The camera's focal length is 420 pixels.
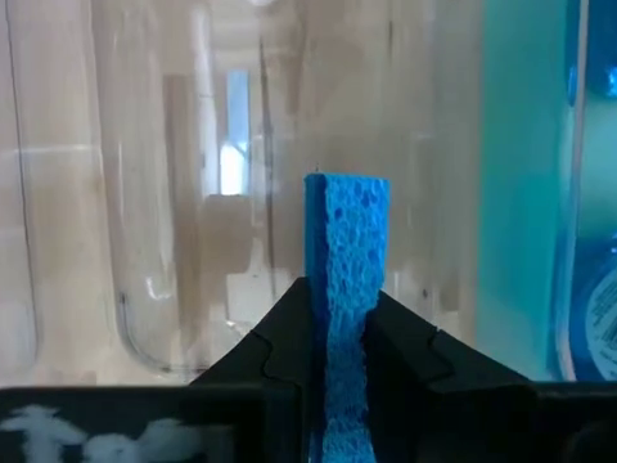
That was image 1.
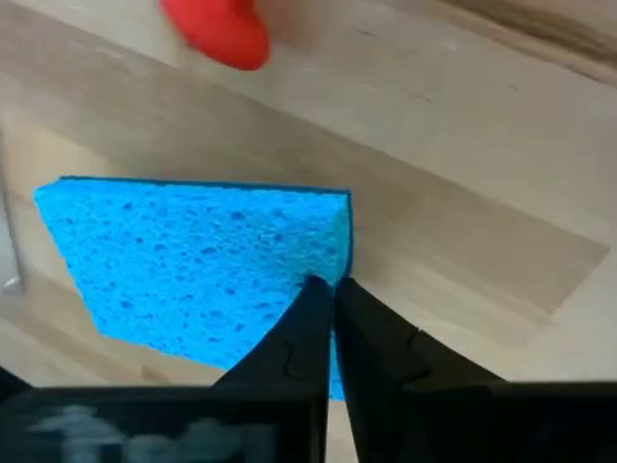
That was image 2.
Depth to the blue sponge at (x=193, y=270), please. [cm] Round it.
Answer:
12 cm
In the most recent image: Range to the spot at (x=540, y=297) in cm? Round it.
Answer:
12 cm
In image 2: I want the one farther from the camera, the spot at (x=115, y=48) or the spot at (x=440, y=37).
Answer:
the spot at (x=115, y=48)
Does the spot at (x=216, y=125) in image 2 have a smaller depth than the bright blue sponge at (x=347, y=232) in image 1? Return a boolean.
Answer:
false
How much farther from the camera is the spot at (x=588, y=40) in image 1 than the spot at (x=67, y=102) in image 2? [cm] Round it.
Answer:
3 cm
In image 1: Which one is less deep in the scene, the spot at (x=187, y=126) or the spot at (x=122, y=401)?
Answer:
the spot at (x=122, y=401)
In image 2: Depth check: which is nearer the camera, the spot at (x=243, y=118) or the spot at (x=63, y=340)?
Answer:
the spot at (x=243, y=118)
